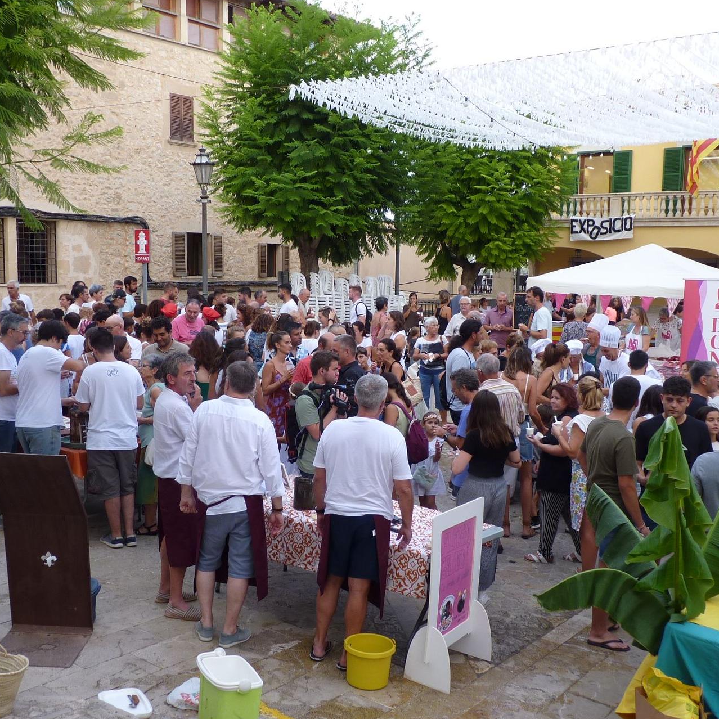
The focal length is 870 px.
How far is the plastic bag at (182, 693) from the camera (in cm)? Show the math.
Edges: (166, 697), (199, 697)
Actual size ≈ 18.1 cm
Size in the image = 199 - 166 = 33 px
Distance from the camera = focal length × actual size / size in the image = 870 × 18.1 / 33 = 477.2 cm
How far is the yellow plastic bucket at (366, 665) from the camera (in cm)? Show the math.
Edges: (370, 633), (370, 690)
Actual size ≈ 33.3 cm
Size in the image = 690 - 633 = 57 px
Distance from the camera = focal length × actual size / size in the image = 870 × 33.3 / 57 = 508.3 cm
